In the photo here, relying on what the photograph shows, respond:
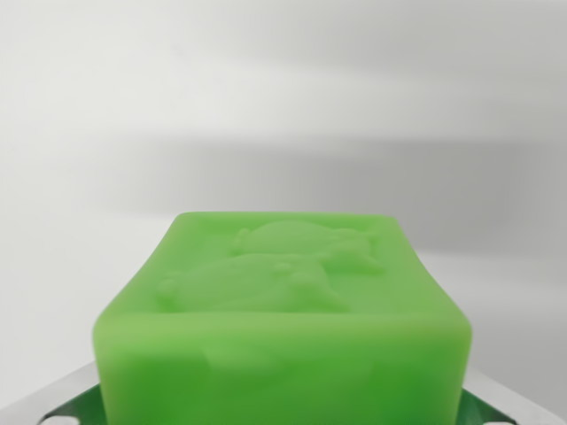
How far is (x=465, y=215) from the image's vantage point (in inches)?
9.00

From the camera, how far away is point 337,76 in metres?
0.21

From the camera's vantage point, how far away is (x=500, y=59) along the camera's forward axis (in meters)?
0.21

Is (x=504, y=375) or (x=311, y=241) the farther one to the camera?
(x=504, y=375)

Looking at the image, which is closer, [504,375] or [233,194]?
[233,194]

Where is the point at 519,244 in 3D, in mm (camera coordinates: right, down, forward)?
(118, 16, 233)

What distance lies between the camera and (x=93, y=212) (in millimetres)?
229

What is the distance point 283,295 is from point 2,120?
8.11 inches

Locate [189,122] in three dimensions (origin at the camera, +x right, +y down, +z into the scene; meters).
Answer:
(-0.049, -0.044, 0.216)

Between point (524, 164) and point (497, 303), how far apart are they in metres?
0.07

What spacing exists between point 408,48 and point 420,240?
0.309ft

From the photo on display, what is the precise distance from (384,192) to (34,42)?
0.18 metres

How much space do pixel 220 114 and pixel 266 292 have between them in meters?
0.16

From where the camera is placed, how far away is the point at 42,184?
22.5 centimetres

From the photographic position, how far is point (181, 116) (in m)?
0.21

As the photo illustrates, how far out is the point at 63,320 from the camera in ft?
0.81

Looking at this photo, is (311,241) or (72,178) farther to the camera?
(72,178)

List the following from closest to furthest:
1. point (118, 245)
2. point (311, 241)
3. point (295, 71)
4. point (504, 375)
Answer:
point (311, 241), point (295, 71), point (118, 245), point (504, 375)

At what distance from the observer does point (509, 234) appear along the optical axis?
23.1cm

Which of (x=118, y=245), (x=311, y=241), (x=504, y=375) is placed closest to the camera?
(x=311, y=241)

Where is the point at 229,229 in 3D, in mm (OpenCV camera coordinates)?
(-13, 3, 98)

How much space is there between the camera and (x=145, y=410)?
73mm
